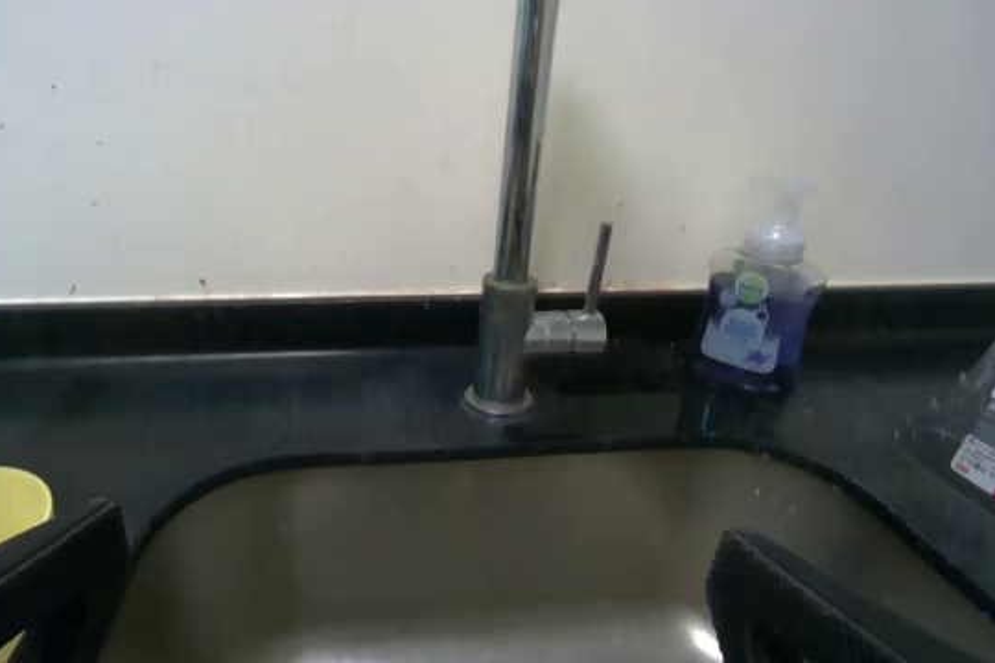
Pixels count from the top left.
In a mirrored, selfie-style preview of this shot, which way from the soap bottle at pixel (765,284) is the faucet: right or left?
(1) left
(2) right
(2)
For a person facing the camera, which one is on their left, the soap bottle at pixel (765,284) or the faucet?
(1) the soap bottle
(2) the faucet
(1)
